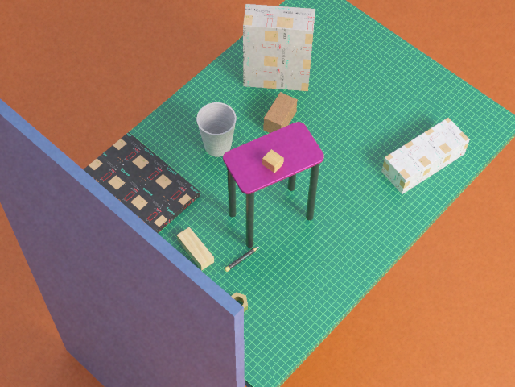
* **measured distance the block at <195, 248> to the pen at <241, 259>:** 0.10 m
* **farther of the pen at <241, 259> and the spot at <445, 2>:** The spot at <445, 2>
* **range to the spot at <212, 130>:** 2.26 m
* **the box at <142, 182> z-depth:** 2.19 m
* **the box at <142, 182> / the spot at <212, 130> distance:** 0.21 m
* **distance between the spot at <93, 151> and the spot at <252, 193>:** 1.35 m
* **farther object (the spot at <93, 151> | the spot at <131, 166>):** The spot at <93, 151>
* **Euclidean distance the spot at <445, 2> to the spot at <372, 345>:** 1.35 m
